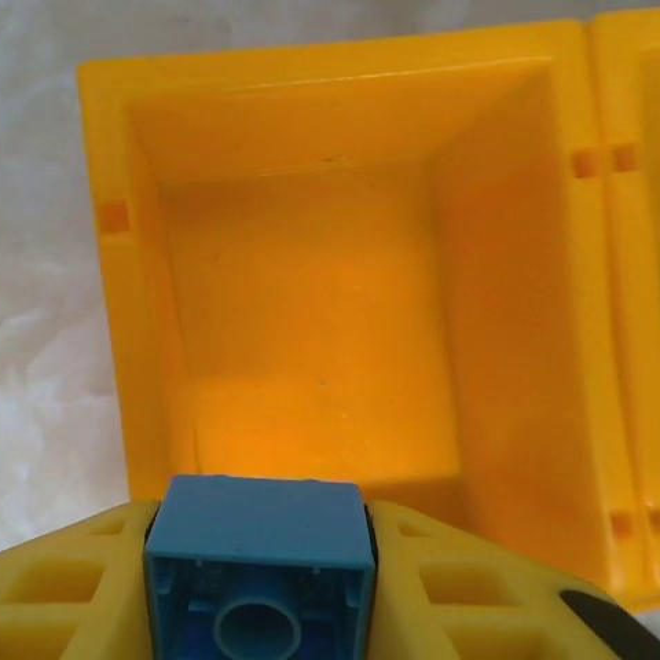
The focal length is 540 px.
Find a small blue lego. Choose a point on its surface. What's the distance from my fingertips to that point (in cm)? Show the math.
Where the fingertips would meet: at (260, 532), depth ≈ 9.4 cm
Small blue lego: at (259, 550), depth ≈ 7.1 cm
Ahead = object depth - fingertip depth = 7.1 - 9.4 = -2.3 cm
Right of the fingertips ≈ 0.0 cm
Down from the fingertips ≈ -0.6 cm
Total distance = sqrt(ahead^2 + right^2 + down^2) = sqrt((-2.3)^2 + 0.0^2 + (-0.6)^2) = 2.4 cm
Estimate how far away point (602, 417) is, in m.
0.130
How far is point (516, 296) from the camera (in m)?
0.154
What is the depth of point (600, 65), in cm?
12.7
